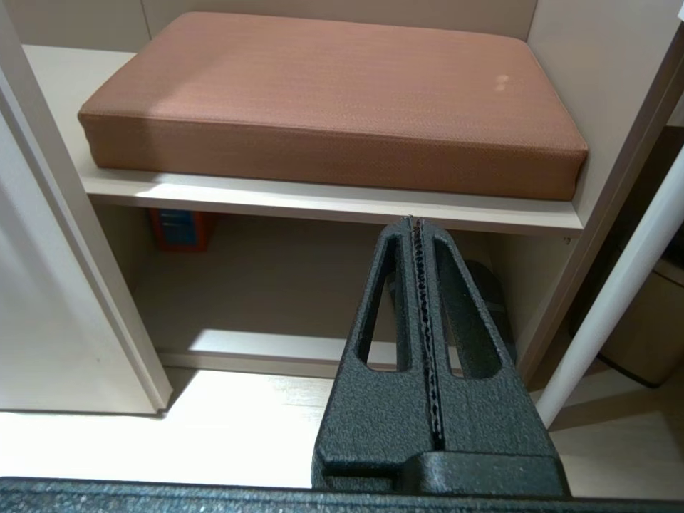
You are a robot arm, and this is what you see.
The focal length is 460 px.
Query: The surface at (336, 252) or the surface at (672, 57): which one is nearer the camera?
Result: Looks like the surface at (672, 57).
Query: How far into the scene is the surface at (199, 148), counting from the camera? In cm, please.
Result: That's 63.1 centimetres.
Query: camera-to-surface at (430, 117) minus camera-to-surface at (662, 41)? In cm, please.
Result: Just about 16.6 centimetres.
Query: Estimate the distance from the camera to the surface at (649, 335). In cm, please.
Result: Close to 84.0 centimetres.
Query: Where along the depth axis is the surface at (543, 39), counting from the camera? In cm, please.
Result: It's about 79.7 centimetres away.
